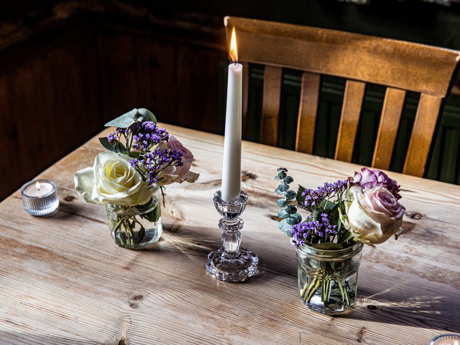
Looking at the small glass tealight holder at (x=40, y=197) and the surface at (x=447, y=1), the one further back is the surface at (x=447, y=1).
Looking at the vertical chair slat at (x=422, y=134) and the white taper candle at (x=233, y=130), the one further back is the vertical chair slat.
Looking at the surface at (x=458, y=34) and the glass candlestick holder at (x=231, y=248), the one further back is the surface at (x=458, y=34).
